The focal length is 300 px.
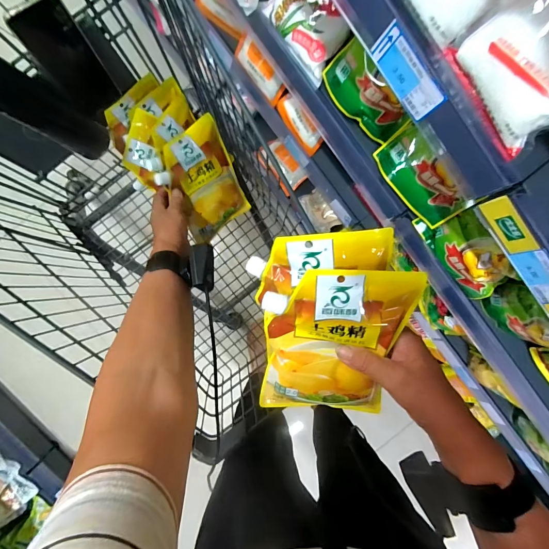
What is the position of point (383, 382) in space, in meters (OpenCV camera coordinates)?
(0.110, 0.109, 0.302)

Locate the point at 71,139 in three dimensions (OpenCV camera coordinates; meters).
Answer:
(-0.340, -0.226, 0.498)

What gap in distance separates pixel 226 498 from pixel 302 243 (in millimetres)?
482

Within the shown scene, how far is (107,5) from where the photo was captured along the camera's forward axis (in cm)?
43.2

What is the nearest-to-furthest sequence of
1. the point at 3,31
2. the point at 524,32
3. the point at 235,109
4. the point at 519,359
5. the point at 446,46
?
the point at 524,32
the point at 446,46
the point at 3,31
the point at 519,359
the point at 235,109

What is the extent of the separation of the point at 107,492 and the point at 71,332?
353mm

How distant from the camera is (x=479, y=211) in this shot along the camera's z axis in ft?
1.097

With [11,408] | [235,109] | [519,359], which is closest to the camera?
[519,359]

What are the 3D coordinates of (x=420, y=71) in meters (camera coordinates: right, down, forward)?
(0.139, -0.193, 0.284)

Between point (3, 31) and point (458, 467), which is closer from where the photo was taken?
point (458, 467)

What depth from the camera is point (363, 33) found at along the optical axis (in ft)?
0.990

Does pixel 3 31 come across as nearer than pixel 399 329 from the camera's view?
No

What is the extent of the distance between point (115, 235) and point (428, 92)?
69.3cm

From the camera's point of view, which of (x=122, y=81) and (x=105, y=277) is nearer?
(x=122, y=81)

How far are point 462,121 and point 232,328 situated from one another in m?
0.583

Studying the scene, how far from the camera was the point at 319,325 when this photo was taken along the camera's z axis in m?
0.311

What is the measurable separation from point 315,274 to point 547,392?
23.18 inches

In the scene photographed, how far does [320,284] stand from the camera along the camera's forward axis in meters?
0.287

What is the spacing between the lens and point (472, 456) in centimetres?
27.4

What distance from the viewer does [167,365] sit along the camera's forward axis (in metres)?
0.313

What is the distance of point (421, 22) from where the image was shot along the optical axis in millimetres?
260

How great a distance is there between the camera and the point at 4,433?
40.18 inches

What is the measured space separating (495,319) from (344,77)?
1.573ft
